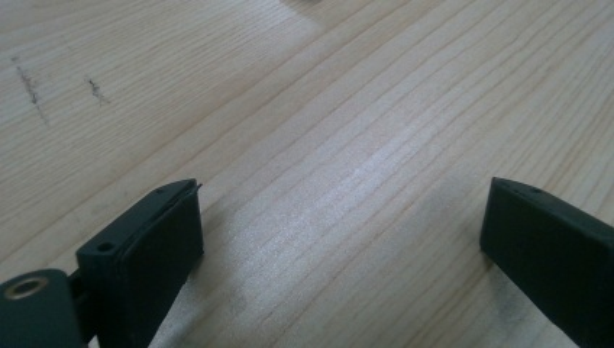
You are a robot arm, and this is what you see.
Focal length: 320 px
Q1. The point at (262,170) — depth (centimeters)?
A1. 11.2 cm

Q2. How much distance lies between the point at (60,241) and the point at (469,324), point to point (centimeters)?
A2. 13.3 cm

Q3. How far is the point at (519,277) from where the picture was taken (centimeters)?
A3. 7.8 cm

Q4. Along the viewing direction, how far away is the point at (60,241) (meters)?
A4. 0.104 m

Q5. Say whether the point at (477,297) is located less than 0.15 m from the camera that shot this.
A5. Yes

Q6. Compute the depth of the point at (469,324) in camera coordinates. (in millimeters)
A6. 93 mm

